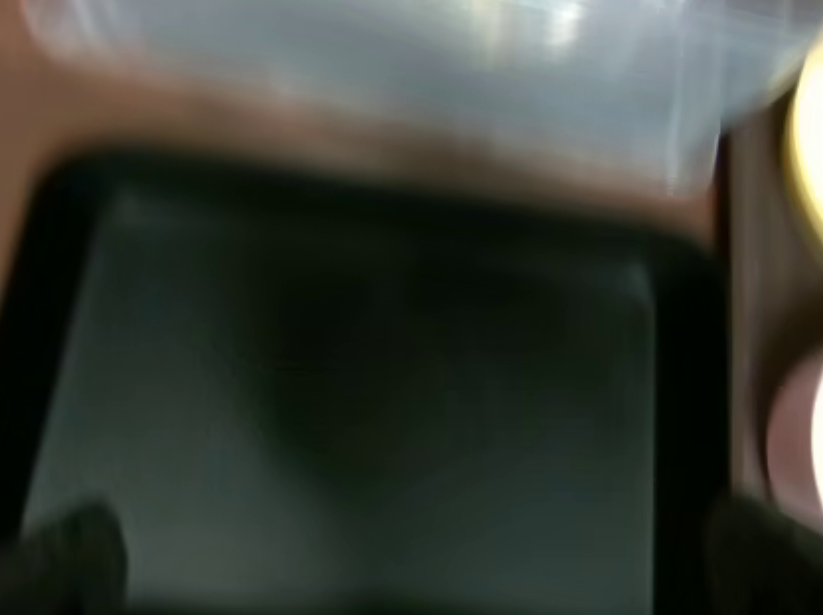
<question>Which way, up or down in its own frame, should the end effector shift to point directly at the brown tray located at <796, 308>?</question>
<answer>Down</answer>
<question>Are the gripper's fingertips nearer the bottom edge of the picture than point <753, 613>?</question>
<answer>No</answer>
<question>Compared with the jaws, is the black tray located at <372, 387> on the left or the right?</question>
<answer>Left</answer>
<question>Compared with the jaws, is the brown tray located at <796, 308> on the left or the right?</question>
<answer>Right</answer>
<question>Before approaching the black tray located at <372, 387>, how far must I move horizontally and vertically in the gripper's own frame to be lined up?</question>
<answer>0.6 inches to the left; 3.0 inches down</answer>
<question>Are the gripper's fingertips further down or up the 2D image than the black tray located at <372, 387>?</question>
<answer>Down</answer>
